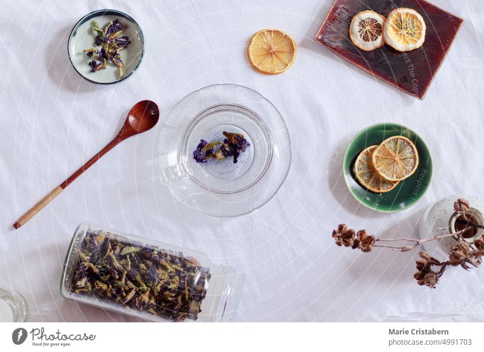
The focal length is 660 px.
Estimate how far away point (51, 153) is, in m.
0.753
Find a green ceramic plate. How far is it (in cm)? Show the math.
Pixel: (405, 186)
Edges: (362, 130), (412, 205)
Size in the image = sqrt((412 - 362)^2 + (205 - 130)^2) = 90 px
Real size ≈ 10.0 cm
Depth = focal length * real size / size in the image = 660 * 10.0 / 90 = 73.3 cm
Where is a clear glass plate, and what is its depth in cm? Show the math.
Pixel: (225, 173)
Edges: (199, 211), (249, 89)
Size in the image = sqrt((249 - 199)^2 + (211 - 89)^2) = 132 px
Real size ≈ 14.9 cm
Depth = focal length * real size / size in the image = 660 * 14.9 / 132 = 74.5 cm
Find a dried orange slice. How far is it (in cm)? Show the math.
Pixel: (271, 51)
Edges: (247, 51), (296, 51)
Size in the image = 296 - 247 = 49 px
Real size ≈ 5.6 cm
Depth = focal length * real size / size in the image = 660 * 5.6 / 49 = 75.4 cm
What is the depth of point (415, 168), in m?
0.721
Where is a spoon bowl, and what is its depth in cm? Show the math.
Pixel: (143, 117)
Edges: (127, 136), (155, 104)
Size in the image = sqrt((155 - 127)^2 + (136 - 104)^2) = 43 px
Real size ≈ 4.8 cm
Depth = focal length * real size / size in the image = 660 * 4.8 / 43 = 73.7 cm
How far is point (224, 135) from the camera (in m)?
0.746
